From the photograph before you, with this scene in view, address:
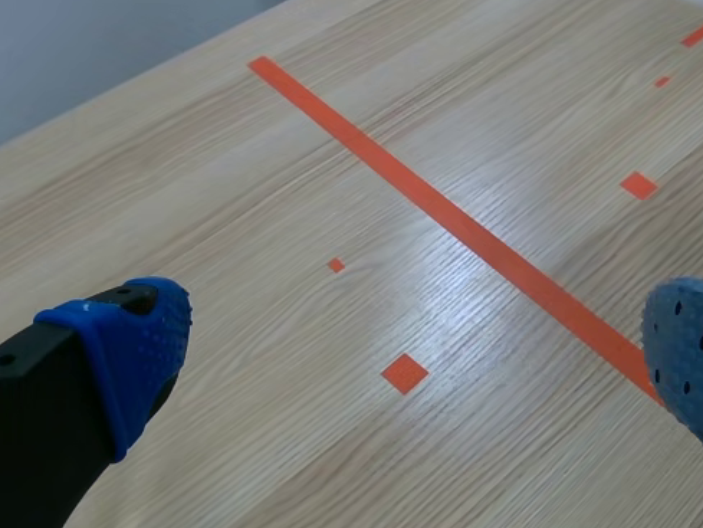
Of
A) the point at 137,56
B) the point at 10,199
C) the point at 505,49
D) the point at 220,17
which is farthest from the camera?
the point at 220,17

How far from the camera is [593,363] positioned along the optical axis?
0.313 m

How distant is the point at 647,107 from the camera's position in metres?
0.428

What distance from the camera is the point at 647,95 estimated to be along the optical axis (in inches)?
17.16

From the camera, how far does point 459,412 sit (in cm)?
30.6

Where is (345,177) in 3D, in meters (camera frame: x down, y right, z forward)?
(-0.064, -0.004, 0.421)

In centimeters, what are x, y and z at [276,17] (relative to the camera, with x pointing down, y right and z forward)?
(-23.8, -7.2, 55.6)

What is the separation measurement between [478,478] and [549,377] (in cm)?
7.1

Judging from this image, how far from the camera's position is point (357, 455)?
0.299m

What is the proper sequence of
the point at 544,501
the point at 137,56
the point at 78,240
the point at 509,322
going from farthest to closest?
the point at 137,56, the point at 78,240, the point at 509,322, the point at 544,501

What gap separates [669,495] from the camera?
10.55 inches

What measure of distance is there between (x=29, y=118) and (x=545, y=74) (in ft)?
3.047

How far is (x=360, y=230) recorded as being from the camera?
389 millimetres

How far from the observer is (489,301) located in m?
0.344

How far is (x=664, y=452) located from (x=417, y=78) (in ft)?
1.109

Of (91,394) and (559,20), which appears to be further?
(559,20)

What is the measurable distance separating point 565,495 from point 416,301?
13.7 cm

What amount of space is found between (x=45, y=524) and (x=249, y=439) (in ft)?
0.794

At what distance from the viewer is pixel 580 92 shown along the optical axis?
17.54 inches

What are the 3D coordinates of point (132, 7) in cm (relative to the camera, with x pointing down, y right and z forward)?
(-51.6, -43.9, 116.2)

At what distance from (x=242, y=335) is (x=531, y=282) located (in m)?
0.182

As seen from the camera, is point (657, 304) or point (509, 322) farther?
point (509, 322)

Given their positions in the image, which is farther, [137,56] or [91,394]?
[137,56]
